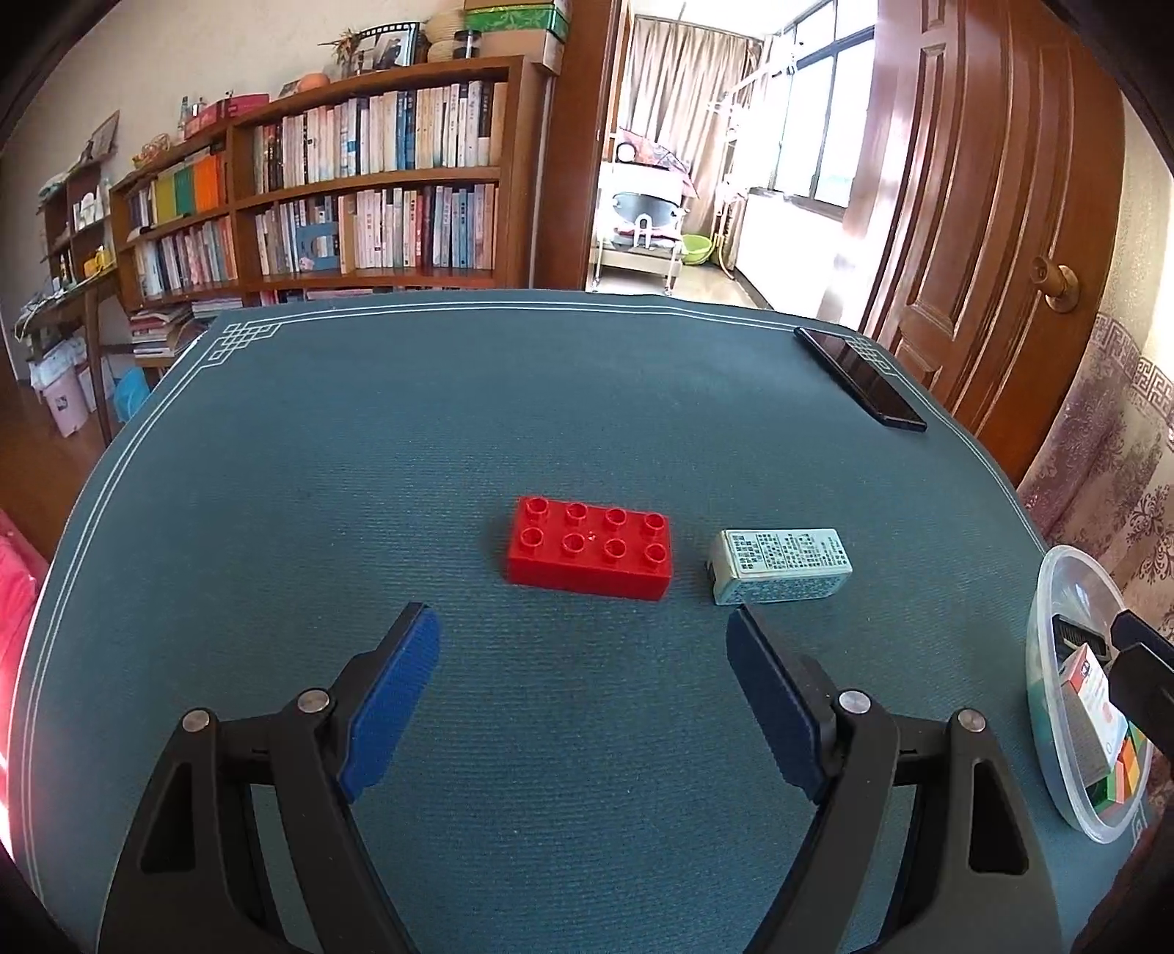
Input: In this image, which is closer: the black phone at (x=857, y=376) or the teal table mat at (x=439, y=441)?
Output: teal table mat
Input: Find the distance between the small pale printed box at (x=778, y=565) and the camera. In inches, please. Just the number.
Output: 6.7
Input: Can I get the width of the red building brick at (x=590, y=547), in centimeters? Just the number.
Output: 3.6
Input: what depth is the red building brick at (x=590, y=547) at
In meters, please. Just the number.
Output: 0.173
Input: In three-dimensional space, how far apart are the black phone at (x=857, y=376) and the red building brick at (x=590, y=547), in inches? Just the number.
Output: 13.4
